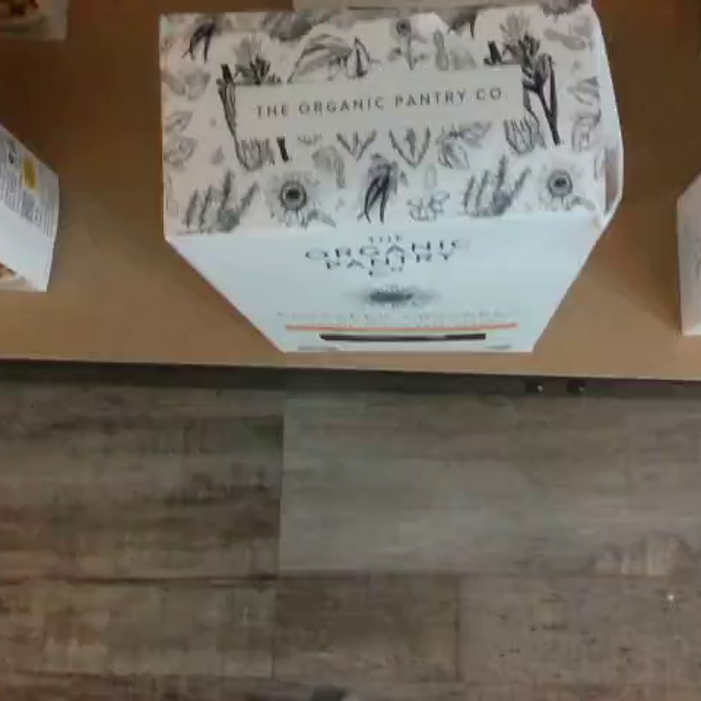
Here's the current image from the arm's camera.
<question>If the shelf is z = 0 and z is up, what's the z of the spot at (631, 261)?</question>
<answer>0.0 cm</answer>
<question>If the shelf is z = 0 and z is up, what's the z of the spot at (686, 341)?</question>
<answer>0.0 cm</answer>
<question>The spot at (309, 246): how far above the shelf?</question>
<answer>17.1 cm</answer>
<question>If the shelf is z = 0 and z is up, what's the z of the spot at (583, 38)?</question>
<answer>19.4 cm</answer>
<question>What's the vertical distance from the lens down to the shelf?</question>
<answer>41.1 cm</answer>
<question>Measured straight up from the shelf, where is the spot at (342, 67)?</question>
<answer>18.9 cm</answer>
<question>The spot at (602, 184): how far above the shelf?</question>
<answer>18.6 cm</answer>
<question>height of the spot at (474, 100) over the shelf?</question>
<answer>19.0 cm</answer>
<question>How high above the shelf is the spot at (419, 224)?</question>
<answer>18.1 cm</answer>
